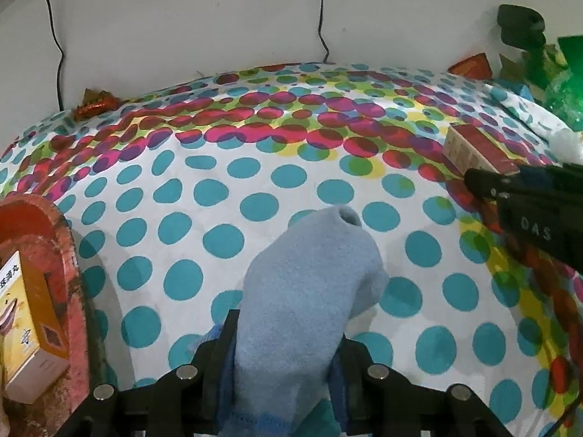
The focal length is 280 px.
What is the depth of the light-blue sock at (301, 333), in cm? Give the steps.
Physical size ≈ 3.8 cm
Opposite edges: (242, 298), (334, 353)
Apparent size = √((334 − 242)² + (353 − 298)²) = 107 px
Distance = focal length × physical size / apparent size = 280 × 3.8 / 107 = 9.9 cm
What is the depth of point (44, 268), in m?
0.157
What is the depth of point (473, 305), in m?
0.130
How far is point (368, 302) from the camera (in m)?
0.108
